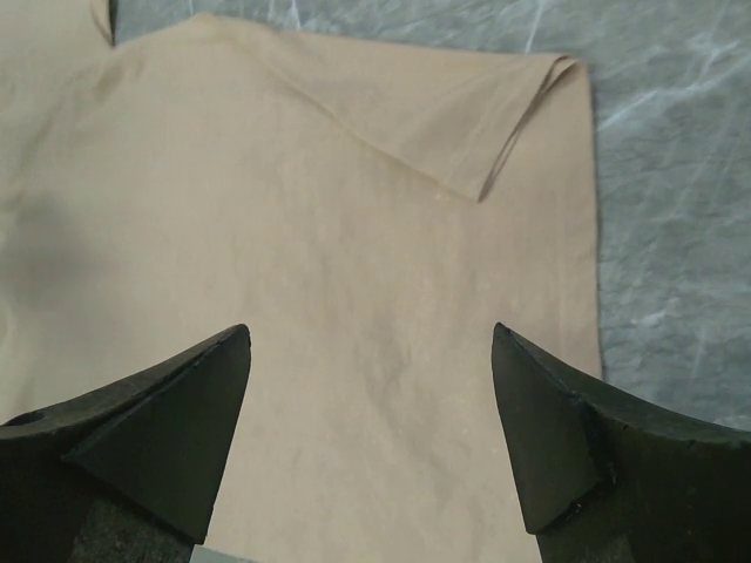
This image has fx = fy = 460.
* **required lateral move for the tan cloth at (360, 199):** left
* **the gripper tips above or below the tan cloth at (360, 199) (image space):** below
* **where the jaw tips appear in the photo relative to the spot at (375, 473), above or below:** above
